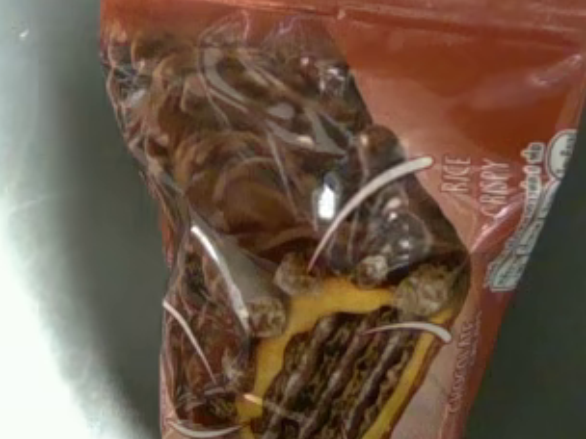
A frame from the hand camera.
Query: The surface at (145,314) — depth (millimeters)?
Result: 89 mm
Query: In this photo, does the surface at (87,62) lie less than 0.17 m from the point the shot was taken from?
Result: yes
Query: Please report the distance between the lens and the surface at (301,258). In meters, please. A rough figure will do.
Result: 0.06 m
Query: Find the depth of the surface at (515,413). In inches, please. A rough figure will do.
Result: 4 in
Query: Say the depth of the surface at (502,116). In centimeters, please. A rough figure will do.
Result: 6 cm
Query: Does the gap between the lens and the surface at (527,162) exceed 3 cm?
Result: yes
